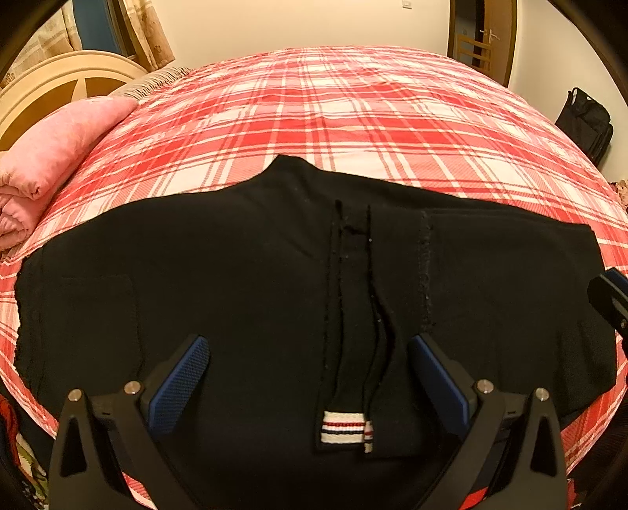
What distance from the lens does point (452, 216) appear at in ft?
0.460

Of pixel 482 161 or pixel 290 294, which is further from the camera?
pixel 482 161

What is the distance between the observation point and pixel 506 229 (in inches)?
5.18

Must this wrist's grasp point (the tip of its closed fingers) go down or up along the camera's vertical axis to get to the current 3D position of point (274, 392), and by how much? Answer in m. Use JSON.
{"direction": "down", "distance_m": 0.021}

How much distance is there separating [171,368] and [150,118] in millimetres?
626

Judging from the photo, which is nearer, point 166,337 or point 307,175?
point 166,337

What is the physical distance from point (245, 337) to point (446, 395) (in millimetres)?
91

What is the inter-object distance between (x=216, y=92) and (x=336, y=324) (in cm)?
57.2

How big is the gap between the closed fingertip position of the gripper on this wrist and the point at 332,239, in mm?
53

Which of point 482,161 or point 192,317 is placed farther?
point 482,161

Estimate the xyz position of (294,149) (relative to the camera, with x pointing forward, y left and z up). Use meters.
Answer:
(0.227, 0.013, 0.123)

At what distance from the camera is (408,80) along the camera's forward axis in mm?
364

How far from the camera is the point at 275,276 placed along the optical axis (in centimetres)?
12.5

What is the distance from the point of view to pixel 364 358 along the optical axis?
104 mm

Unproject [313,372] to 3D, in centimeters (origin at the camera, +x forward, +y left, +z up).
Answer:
(10.1, -0.3, -4.7)

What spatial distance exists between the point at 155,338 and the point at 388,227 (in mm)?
147

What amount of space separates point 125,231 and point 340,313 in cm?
15.6

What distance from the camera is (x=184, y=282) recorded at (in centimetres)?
12.3

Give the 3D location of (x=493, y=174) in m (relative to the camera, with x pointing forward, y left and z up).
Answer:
(0.183, -0.198, 0.099)

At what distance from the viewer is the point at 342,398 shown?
9.5 cm

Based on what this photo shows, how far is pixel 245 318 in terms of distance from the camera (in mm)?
114

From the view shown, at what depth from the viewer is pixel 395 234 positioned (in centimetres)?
13.2

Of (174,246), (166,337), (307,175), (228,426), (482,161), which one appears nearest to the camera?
(228,426)

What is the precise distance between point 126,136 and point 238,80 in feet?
1.021

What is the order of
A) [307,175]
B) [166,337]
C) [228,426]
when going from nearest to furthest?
[228,426]
[166,337]
[307,175]

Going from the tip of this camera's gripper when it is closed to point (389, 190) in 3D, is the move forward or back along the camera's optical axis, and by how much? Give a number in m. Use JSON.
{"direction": "forward", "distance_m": 0.032}

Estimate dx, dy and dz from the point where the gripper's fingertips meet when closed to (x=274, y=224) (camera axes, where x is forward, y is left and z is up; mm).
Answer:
(11, 19, 61)
